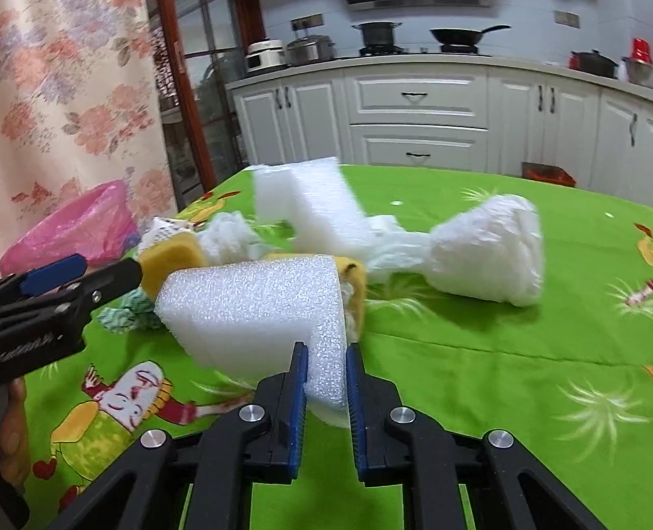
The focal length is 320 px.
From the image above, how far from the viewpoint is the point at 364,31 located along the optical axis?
4.764 ft

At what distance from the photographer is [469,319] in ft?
0.630

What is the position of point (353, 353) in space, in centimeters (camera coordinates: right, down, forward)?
(0.9, 3.1, 10.7)

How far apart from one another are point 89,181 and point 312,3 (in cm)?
207.6

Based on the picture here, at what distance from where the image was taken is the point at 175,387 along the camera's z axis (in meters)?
0.185

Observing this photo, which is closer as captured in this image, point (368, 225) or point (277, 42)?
point (368, 225)

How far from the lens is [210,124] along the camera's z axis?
1.962m

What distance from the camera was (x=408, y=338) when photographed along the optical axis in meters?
0.190

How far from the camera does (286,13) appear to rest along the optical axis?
5.887ft

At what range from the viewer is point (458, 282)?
0.194 metres

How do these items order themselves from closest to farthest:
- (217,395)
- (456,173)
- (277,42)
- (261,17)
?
(217,395) < (456,173) < (277,42) < (261,17)

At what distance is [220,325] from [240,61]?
253.1 centimetres

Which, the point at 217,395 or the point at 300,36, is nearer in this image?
the point at 217,395

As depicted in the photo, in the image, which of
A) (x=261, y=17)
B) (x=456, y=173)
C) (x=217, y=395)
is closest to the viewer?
(x=217, y=395)

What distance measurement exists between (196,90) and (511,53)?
2026mm

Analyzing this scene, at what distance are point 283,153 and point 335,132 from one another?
398 mm

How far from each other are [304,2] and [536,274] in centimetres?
243.8

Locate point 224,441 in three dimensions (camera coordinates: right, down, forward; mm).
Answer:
(-24, 42, 65)

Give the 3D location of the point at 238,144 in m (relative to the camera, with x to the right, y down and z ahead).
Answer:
(-0.656, -0.902, 2.201)

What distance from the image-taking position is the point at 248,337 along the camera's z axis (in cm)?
12.0

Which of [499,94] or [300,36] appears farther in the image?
[300,36]

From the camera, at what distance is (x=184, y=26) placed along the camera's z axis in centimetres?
150.6

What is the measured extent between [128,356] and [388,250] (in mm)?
219
